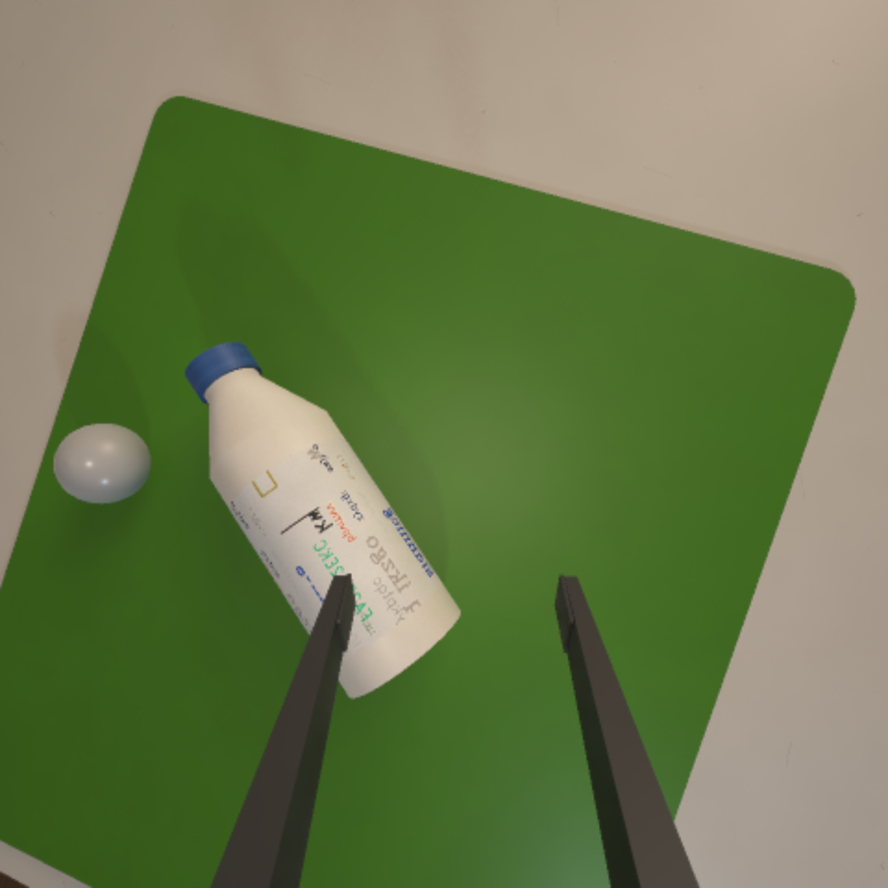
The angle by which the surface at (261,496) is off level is 7 deg.
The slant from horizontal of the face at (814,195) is 0 deg.
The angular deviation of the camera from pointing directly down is 8 deg.
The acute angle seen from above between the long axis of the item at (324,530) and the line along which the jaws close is 55 deg.
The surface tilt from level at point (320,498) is 31 deg.
